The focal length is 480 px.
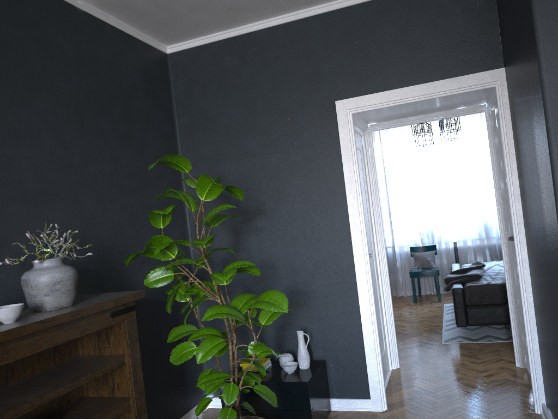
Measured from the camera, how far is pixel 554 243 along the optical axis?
2.25 m

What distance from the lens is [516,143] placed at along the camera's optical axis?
3.05 m

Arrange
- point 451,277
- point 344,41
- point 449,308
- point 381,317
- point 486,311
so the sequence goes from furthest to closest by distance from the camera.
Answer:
point 449,308 → point 451,277 → point 486,311 → point 381,317 → point 344,41

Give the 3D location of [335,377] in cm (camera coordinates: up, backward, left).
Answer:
(-120, -364, -42)

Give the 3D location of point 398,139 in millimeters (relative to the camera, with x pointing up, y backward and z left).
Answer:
(1255, -7856, -1936)

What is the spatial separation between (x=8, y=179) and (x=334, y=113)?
219cm

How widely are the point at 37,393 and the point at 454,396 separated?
2.86 meters

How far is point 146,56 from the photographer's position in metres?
3.74

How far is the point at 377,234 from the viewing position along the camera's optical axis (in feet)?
14.4

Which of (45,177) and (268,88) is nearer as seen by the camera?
(45,177)

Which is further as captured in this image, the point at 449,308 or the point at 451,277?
the point at 449,308

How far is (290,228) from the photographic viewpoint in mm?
3721

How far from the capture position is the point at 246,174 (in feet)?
12.6

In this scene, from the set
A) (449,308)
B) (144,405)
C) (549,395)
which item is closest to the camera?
(144,405)

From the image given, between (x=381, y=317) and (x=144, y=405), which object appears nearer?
(x=144, y=405)

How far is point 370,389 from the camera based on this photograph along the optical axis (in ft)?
11.5

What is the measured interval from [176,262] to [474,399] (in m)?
2.39

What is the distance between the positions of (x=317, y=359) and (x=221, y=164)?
1.70m

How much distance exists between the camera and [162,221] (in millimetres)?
2868

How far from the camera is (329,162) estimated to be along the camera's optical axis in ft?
11.8

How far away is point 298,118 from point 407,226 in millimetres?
4655

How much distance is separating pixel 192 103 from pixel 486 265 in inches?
160

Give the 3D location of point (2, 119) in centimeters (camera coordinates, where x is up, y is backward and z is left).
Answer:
(49, -244, 139)
